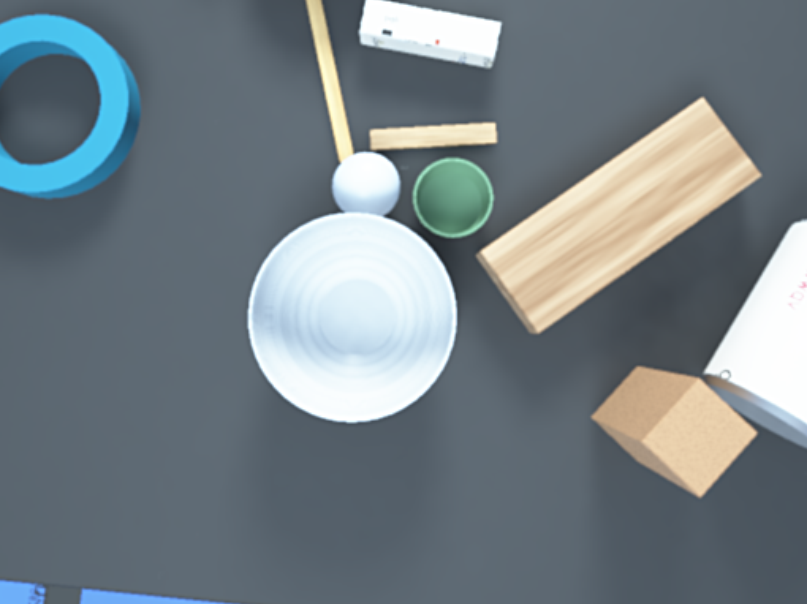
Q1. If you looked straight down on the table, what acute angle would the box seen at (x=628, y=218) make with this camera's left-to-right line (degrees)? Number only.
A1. 35

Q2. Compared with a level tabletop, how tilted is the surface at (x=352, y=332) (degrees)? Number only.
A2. 0

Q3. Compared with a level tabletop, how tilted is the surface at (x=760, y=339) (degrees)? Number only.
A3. 56

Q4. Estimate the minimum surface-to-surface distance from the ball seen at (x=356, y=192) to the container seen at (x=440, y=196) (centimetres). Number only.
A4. 1

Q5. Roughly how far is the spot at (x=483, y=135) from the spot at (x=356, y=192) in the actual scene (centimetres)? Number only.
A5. 9

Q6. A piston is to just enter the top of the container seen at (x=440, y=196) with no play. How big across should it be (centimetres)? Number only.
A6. 4

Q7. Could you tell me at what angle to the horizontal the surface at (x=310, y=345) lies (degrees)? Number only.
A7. 39

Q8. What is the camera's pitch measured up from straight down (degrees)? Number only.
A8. 1

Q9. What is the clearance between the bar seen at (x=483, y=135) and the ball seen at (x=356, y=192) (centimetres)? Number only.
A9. 1

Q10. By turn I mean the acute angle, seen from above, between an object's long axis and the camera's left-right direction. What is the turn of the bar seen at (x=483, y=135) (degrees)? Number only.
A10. 3

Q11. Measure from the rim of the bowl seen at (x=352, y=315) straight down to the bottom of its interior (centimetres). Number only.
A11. 5

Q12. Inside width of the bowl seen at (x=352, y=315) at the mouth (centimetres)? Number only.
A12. 11

